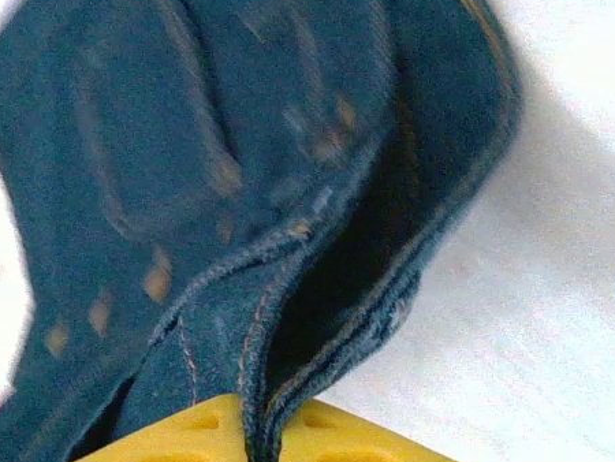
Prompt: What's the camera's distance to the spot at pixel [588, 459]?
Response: Relative to the camera, the spot at pixel [588, 459] sits at a depth of 7.0 in.

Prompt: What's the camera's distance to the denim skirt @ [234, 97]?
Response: Relative to the camera, the denim skirt @ [234, 97] sits at a depth of 9.9 in.

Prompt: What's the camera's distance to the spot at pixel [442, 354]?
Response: Relative to the camera, the spot at pixel [442, 354] sits at a depth of 8.1 in.

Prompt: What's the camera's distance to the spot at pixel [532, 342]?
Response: Relative to the camera, the spot at pixel [532, 342] sits at a depth of 7.2 in.

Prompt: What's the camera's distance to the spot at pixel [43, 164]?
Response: Relative to the camera, the spot at pixel [43, 164] sits at a depth of 15.7 in.

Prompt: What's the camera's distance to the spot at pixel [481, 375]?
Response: Relative to the camera, the spot at pixel [481, 375] sits at a depth of 7.7 in.

